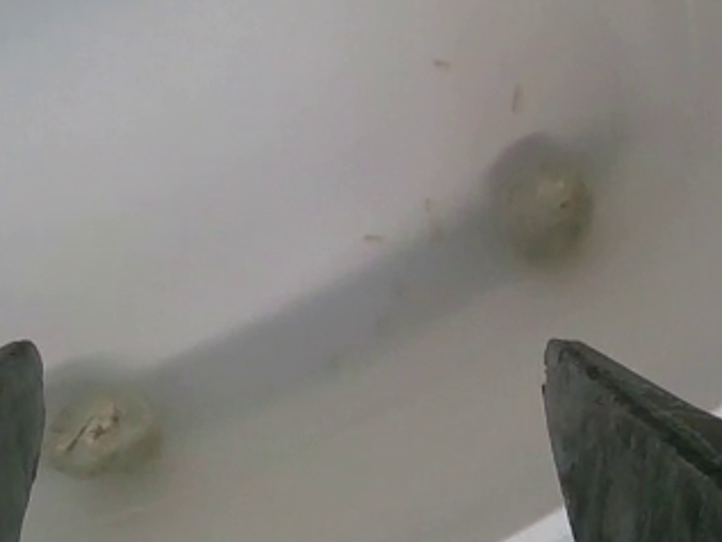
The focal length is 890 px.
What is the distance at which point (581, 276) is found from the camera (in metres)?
0.290

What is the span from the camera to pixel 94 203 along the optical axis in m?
0.269

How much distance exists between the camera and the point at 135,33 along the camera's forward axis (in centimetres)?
25.9

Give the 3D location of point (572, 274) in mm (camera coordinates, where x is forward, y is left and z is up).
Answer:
(291, -68, -1)

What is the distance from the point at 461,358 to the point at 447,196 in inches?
2.07

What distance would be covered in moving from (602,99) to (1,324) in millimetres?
204

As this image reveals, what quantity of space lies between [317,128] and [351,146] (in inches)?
0.49

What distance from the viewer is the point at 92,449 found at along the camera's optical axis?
0.265m

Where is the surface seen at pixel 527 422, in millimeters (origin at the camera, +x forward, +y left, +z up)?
(254, -46, -43)

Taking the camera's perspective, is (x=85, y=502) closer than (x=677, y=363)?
No

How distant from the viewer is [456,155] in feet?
0.939

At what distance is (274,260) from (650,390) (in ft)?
0.582

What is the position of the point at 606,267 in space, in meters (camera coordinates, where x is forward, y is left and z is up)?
(0.288, -0.078, 0.001)

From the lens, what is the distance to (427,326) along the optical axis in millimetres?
296

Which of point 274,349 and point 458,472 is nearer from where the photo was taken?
point 458,472

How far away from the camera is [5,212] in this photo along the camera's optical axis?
0.264m

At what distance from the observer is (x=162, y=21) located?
259 millimetres

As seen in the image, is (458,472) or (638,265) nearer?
(458,472)

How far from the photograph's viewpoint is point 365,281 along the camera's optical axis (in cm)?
29.1

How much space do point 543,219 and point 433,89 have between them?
0.053 m

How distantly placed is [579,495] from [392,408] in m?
0.155
